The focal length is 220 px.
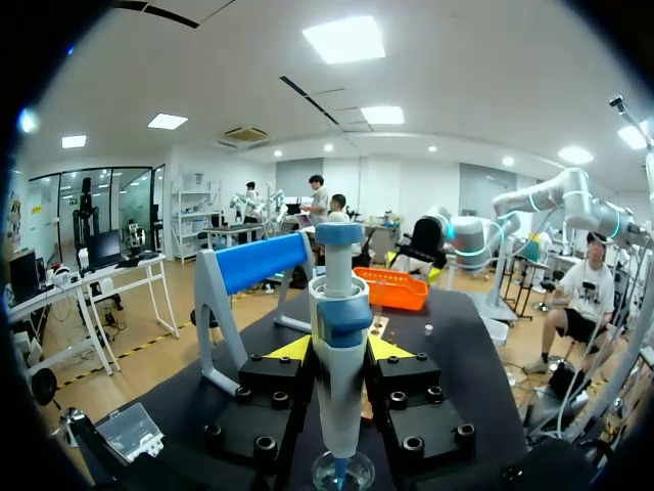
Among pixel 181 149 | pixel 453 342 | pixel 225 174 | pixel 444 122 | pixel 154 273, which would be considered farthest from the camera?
pixel 225 174

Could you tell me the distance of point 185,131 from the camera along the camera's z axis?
9.201ft

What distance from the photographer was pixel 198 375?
0.333 meters

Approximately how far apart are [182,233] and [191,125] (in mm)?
2164

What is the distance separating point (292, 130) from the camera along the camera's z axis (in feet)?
12.149

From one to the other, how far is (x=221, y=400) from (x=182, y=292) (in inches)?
111.43

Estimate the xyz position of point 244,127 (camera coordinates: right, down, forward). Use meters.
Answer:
(-1.705, -2.364, 3.242)

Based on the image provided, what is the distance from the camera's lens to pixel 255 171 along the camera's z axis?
578.2 cm

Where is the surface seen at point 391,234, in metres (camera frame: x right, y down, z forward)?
(1.055, -0.395, 4.080)

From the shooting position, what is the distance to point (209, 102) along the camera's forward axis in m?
2.055

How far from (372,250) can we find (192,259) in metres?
3.844

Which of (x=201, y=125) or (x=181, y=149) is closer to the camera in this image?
(x=201, y=125)

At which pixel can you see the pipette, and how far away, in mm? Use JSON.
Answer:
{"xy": [338, 338], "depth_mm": 81}

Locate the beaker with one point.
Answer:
(342, 475)

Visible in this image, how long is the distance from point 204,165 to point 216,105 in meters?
2.354

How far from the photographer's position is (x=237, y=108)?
96.70 inches

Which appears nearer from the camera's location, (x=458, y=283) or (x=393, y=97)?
(x=393, y=97)

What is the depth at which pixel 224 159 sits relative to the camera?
4.601 m

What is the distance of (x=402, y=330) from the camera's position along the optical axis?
580 mm
